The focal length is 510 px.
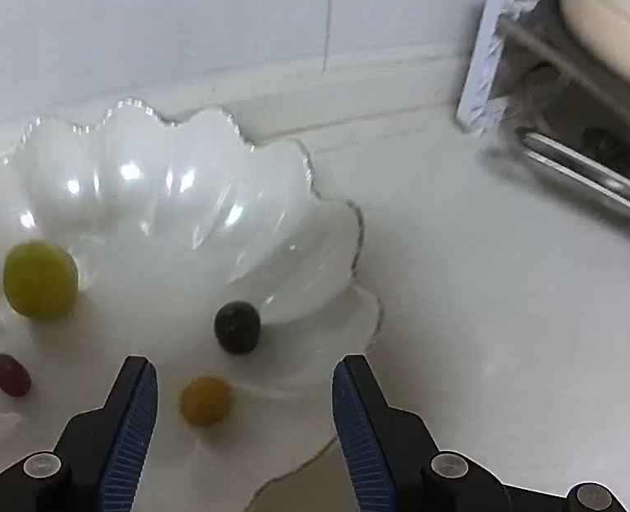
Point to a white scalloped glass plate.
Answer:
[155,177]

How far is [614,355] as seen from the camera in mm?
309

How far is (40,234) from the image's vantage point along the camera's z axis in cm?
30.9

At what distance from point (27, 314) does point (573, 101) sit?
50.2cm

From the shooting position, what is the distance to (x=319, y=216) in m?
0.29

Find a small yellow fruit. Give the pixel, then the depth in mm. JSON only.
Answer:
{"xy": [206, 401], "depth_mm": 242}

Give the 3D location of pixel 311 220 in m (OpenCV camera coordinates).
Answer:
(-0.002, -0.020, 0.290)

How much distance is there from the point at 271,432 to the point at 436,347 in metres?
0.12

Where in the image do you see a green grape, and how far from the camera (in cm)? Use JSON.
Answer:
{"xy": [40, 280], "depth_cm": 25.7}

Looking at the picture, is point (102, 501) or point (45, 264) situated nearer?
point (102, 501)

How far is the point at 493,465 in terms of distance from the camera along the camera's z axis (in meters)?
0.26

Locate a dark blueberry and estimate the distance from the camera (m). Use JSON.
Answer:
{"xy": [238, 327], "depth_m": 0.271}

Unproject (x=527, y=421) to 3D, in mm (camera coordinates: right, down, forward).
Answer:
(130, 99, 277)

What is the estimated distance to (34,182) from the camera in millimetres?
306

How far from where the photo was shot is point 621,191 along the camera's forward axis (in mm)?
316

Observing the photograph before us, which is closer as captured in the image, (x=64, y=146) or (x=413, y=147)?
(x=64, y=146)

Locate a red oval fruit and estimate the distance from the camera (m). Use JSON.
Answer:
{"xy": [11, 376], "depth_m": 0.242}

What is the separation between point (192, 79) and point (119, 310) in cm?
18.5

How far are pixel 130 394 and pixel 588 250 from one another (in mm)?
375

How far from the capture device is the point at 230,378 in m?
0.27

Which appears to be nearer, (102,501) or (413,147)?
(102,501)

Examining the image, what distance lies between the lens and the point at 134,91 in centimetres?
35.0
